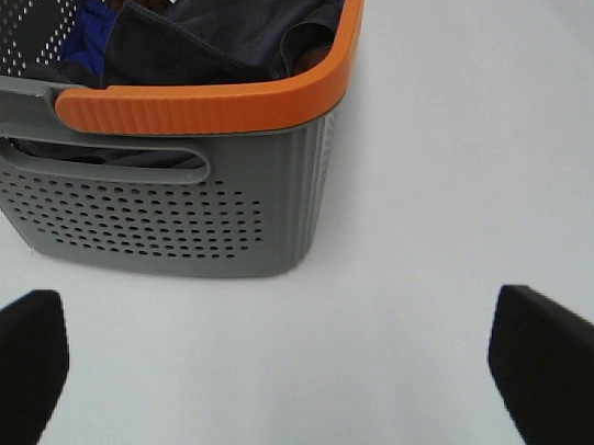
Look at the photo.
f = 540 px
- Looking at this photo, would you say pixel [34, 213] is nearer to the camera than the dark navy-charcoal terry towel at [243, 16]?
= yes
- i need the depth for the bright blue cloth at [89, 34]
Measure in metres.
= 0.486
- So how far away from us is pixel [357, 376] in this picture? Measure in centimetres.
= 36.9
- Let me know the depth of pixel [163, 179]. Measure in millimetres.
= 303
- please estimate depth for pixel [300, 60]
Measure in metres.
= 0.472
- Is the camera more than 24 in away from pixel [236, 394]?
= no
